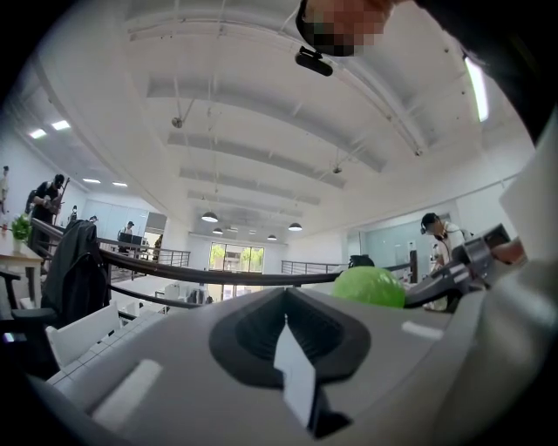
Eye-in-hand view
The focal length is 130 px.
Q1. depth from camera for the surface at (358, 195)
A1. ~3.78 m

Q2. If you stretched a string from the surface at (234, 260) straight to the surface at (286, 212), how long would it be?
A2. ~3.21 m

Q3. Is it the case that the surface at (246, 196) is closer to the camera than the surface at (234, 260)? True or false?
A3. true

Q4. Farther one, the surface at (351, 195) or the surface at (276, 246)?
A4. the surface at (276, 246)

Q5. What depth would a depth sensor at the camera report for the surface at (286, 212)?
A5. ~5.90 m

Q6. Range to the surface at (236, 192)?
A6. ~4.64 m

